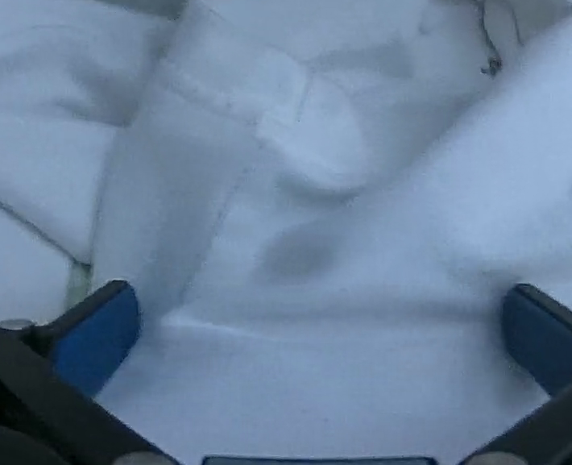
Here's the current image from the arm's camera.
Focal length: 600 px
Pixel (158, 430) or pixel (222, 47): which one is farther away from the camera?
Given pixel (158, 430) and pixel (222, 47), the farther one from the lens is pixel (222, 47).

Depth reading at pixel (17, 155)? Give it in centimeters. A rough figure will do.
The range from the camera to pixel (17, 155) is 16 centimetres.

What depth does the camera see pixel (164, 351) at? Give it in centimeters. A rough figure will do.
Pixel (164, 351) is at a depth of 15 centimetres.

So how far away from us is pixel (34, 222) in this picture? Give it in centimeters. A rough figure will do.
Pixel (34, 222) appears at a camera distance of 16 centimetres.

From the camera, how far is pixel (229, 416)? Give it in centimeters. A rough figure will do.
The distance between the camera and pixel (229, 416) comes out to 14 centimetres.

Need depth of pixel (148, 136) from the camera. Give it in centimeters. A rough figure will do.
The camera sees pixel (148, 136) at a depth of 17 centimetres.

